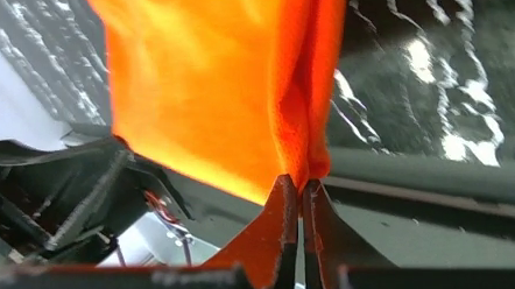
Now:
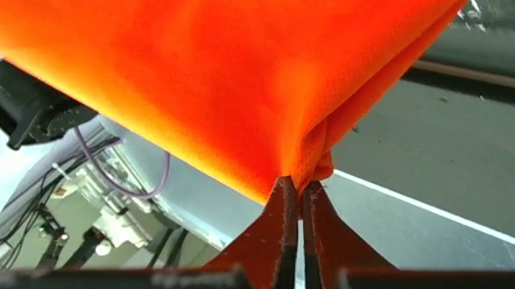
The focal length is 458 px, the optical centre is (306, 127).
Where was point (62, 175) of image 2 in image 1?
out of view
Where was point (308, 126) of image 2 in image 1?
moved
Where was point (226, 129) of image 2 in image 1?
out of view
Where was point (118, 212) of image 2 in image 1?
out of view
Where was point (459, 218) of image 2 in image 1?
out of view
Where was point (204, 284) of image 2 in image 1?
on the gripper
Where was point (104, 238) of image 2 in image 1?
out of view
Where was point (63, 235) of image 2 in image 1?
out of view
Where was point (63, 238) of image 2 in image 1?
out of view
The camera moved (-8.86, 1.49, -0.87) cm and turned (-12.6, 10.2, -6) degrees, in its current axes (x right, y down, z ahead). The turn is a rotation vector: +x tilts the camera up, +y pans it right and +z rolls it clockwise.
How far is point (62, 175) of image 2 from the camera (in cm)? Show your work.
Match in image 1: out of view, so can't triangulate
Estimated depth ≈ 78.8 cm
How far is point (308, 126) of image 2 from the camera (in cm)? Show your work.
Match in image 1: it moved, so can't triangulate
Estimated depth ≈ 14.6 cm
